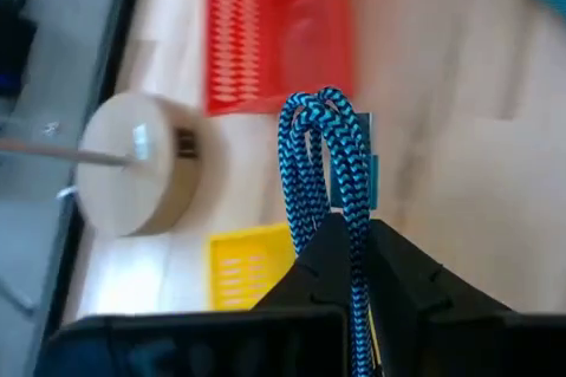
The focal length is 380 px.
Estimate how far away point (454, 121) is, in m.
0.26
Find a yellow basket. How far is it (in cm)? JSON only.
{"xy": [251, 253], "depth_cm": 26.5}
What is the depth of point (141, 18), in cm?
41.9
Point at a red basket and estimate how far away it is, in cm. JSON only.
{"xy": [278, 34], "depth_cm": 33.0}
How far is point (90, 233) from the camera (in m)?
0.41
